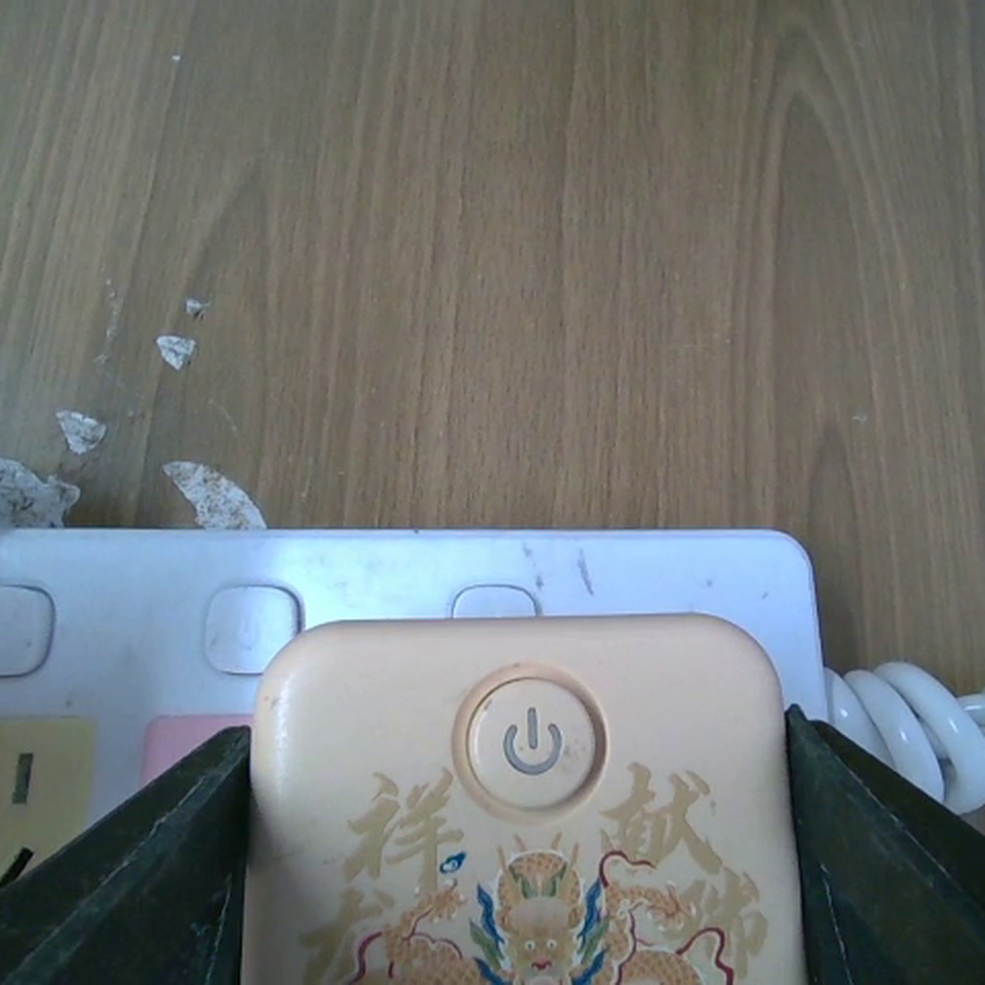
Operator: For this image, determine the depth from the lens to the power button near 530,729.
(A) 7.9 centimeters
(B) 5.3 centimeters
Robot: (A) 7.9 centimeters
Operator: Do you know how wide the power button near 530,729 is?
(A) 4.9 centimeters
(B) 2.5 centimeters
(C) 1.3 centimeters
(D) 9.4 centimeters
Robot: (C) 1.3 centimeters
